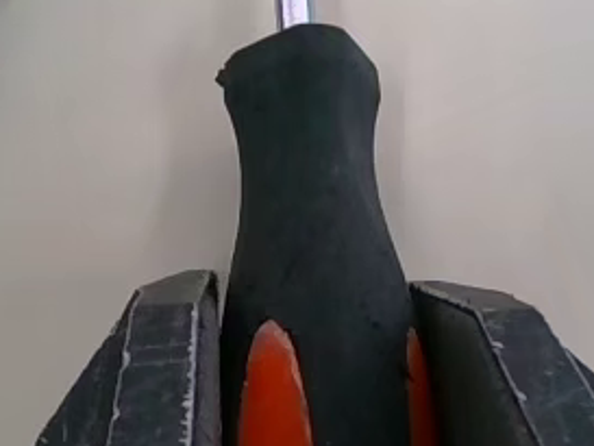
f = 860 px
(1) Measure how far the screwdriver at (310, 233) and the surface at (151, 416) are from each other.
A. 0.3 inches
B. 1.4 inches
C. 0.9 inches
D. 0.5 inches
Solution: B.
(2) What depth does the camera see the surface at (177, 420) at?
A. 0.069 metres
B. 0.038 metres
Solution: A.
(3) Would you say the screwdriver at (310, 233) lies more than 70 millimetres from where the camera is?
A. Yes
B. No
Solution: A.
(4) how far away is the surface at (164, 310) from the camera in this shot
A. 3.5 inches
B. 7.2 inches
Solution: A.
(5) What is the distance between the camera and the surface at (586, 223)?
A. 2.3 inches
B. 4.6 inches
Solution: B.
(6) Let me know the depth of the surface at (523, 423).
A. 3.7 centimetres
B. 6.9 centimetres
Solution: B.
